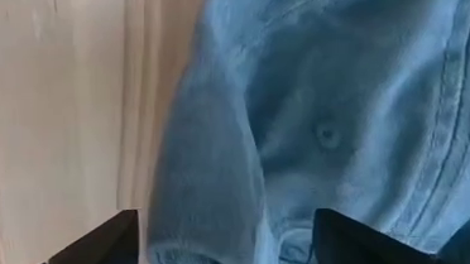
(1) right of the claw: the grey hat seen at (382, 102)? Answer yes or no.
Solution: yes
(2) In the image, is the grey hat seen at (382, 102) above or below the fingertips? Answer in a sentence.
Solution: The grey hat seen at (382, 102) appears above the fingertips in the image.
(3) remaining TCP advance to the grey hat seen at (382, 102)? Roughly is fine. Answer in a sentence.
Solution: For the fingertips to be even with the grey hat seen at (382, 102), the arm must advance 2 cm.
